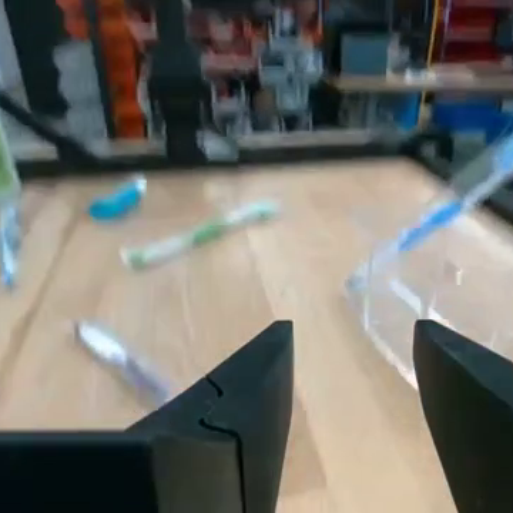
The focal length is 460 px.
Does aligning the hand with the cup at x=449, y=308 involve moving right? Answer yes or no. Yes.
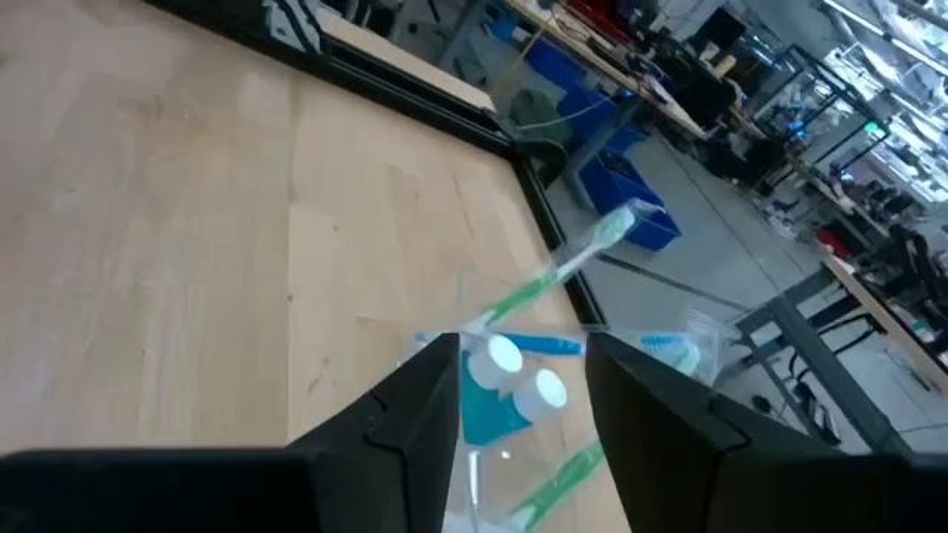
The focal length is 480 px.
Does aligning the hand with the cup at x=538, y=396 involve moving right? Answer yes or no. Yes.
